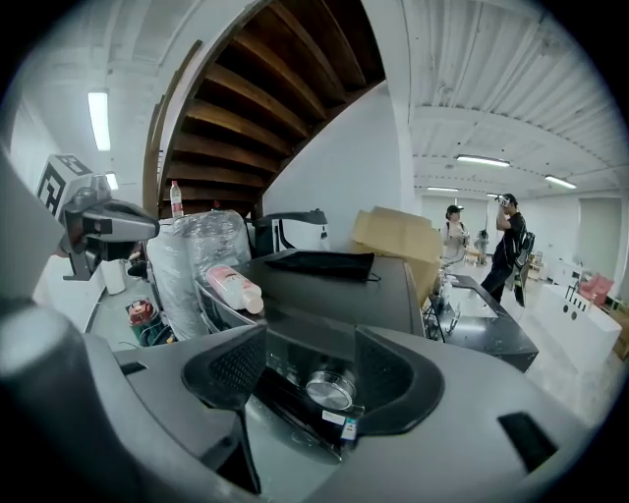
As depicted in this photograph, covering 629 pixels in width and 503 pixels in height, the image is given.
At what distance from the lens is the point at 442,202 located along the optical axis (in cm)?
433.6

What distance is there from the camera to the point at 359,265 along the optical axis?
1.532 ft

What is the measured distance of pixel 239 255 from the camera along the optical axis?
0.87 meters

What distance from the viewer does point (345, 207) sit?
4.938ft

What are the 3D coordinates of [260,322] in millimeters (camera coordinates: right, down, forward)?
(-81, 110, 213)

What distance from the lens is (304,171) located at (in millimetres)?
1565

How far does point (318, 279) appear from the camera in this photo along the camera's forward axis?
15.33 inches

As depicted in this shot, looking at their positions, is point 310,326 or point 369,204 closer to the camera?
point 310,326

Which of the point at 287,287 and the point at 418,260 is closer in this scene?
the point at 287,287

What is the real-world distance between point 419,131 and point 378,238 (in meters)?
2.54

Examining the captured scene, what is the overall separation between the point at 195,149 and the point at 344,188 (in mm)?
1396

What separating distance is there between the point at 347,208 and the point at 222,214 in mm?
1173

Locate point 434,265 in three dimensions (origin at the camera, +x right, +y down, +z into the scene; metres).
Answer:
(0.661, 0.073, 0.674)

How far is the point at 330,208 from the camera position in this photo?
1575 millimetres

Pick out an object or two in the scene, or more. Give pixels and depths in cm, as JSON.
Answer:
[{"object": "silver dial", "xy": [332, 388], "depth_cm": 14.3}]

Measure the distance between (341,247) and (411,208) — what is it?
1089mm

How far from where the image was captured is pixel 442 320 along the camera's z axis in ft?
1.79

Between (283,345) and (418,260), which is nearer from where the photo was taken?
(283,345)
